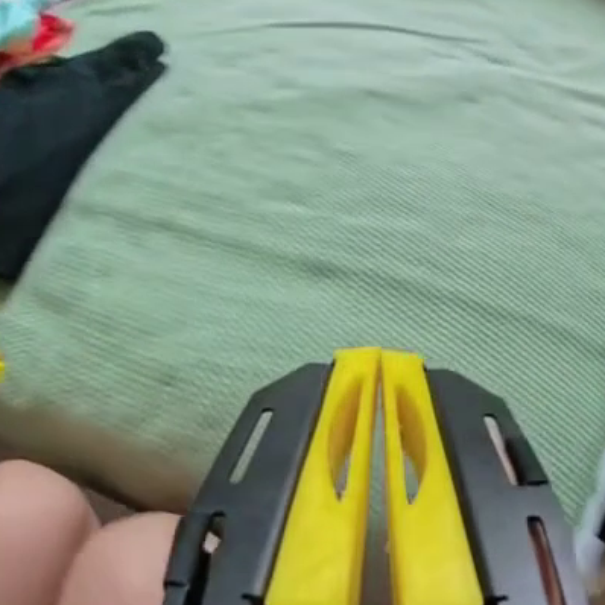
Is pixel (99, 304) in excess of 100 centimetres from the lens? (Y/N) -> N
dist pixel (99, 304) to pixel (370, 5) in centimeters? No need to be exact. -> about 75 centimetres
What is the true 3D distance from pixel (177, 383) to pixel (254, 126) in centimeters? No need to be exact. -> about 33 centimetres
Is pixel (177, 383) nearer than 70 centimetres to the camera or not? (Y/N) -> Y
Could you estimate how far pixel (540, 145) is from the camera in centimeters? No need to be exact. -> about 49 centimetres
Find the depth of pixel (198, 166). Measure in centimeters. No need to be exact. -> about 50 centimetres
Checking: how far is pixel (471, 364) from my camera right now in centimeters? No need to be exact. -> about 35 centimetres
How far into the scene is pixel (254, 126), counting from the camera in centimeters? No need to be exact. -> about 53 centimetres
